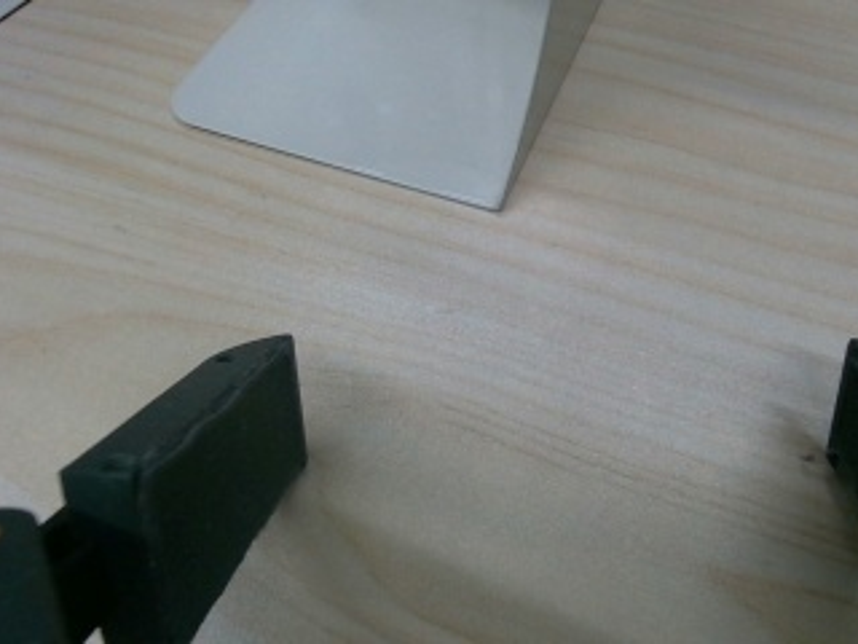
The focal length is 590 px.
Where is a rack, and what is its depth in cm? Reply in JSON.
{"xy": [379, 89], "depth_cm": 13.8}
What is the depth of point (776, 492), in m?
0.09
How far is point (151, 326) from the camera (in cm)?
10.9
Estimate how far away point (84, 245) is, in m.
0.12
